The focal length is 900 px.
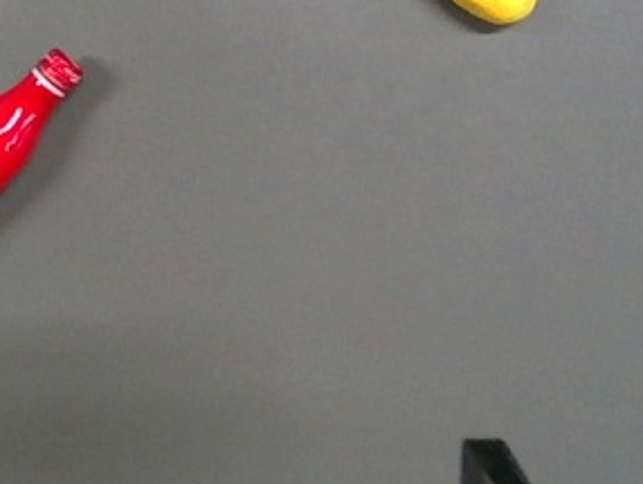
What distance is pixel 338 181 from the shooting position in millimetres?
596

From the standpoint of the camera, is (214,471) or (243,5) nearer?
(243,5)

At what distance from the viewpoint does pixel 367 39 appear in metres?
0.576

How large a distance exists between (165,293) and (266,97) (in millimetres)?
149

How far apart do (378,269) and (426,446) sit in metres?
0.133

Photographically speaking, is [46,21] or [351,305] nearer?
[46,21]

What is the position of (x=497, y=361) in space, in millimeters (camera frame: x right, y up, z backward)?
(120, -81, -635)

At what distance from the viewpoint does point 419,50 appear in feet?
1.904

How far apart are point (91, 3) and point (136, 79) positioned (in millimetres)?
57

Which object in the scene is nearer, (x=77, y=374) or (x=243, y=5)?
(x=243, y=5)

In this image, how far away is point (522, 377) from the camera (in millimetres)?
639

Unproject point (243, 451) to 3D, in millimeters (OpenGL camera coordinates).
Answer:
(-55, -145, -636)

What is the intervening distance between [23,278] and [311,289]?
0.637 feet

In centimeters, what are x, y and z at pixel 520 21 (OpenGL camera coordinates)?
(12.9, 14.3, -57.7)

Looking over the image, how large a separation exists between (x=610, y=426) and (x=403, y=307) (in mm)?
169

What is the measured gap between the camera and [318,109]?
1.917 ft

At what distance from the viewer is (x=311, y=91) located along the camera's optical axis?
58.1 cm

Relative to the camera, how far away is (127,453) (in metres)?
0.630

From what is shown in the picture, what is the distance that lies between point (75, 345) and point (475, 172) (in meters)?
0.295

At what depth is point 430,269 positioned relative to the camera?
24.21 inches

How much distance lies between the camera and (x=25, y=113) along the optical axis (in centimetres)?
52.8
